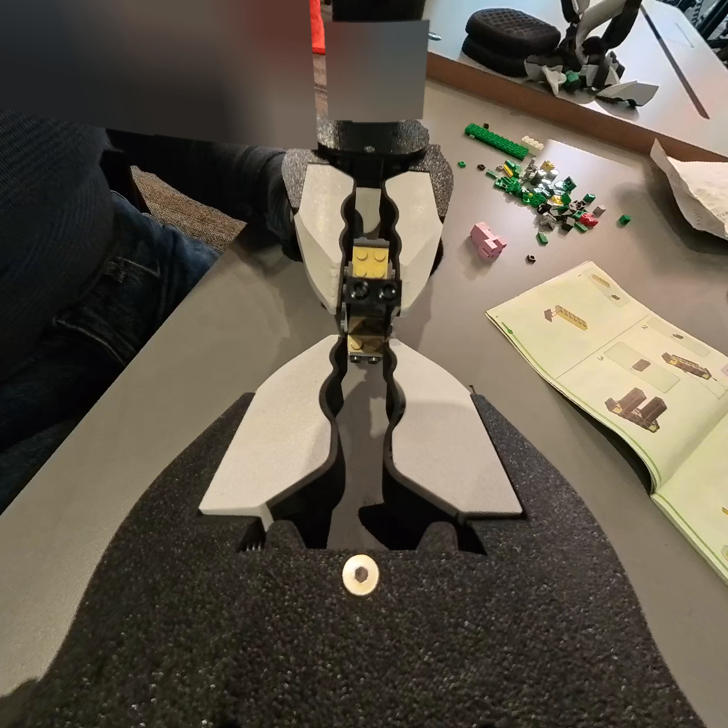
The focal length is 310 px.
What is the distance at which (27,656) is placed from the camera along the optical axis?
14.3 cm

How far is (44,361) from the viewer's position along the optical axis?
231 millimetres

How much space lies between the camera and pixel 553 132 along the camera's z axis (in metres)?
0.50

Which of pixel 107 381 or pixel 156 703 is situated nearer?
pixel 156 703

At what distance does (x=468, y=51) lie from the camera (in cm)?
51.7

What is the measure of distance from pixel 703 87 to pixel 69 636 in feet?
3.90

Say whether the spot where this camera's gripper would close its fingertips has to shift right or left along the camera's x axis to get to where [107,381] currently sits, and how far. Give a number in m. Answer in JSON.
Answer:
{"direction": "left", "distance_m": 0.225}

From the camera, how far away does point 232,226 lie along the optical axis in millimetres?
1201

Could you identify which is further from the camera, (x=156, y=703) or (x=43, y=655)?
(x=43, y=655)

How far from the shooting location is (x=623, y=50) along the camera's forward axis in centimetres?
69.7

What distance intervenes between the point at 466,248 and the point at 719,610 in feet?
1.11

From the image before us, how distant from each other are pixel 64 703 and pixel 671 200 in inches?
28.02

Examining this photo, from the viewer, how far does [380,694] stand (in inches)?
1.52

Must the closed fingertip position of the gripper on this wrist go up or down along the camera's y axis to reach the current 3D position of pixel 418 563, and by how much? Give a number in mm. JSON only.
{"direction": "down", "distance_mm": 43}

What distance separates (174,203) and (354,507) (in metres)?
1.45

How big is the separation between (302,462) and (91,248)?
0.958 ft

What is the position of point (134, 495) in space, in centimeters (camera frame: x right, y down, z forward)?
(-13.4, 7.7, 17.9)

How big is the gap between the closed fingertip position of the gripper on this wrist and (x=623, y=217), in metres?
0.47

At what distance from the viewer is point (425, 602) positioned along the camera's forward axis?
0.05 metres

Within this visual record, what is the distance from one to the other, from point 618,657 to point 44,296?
1.076ft

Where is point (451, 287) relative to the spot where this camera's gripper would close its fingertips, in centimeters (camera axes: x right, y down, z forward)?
(8.7, -6.6, 15.8)

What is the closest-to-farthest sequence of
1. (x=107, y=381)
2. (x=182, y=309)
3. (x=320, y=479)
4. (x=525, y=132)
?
1. (x=320, y=479)
2. (x=182, y=309)
3. (x=107, y=381)
4. (x=525, y=132)

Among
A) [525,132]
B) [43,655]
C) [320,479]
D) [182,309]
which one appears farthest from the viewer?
[525,132]

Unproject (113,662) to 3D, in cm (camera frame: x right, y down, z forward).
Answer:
(-3.3, 4.0, 4.1)

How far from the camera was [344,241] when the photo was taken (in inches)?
5.80

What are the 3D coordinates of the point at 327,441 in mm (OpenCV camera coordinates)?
(-9, 20, 78)

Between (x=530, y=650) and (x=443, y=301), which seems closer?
(x=530, y=650)
